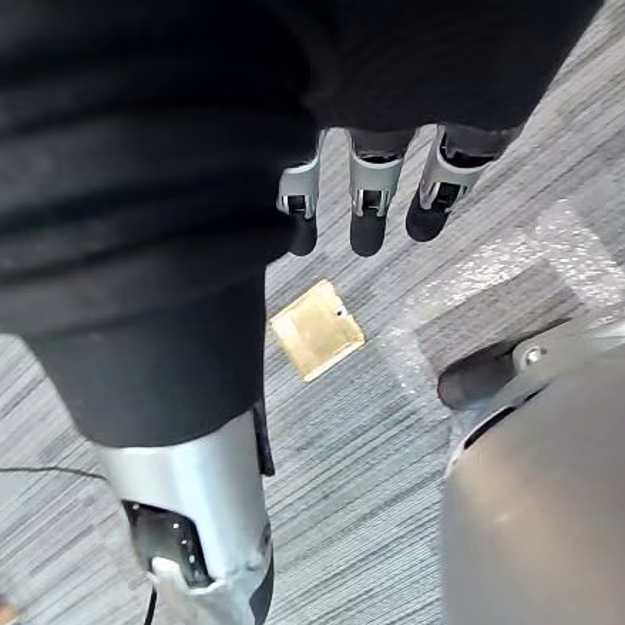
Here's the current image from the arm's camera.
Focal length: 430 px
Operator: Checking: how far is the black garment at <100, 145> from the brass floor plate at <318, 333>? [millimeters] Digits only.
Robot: 574
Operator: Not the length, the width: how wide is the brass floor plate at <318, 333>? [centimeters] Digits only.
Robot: 11
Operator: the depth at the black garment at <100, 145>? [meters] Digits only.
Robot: 0.04
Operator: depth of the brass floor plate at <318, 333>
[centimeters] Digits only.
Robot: 62
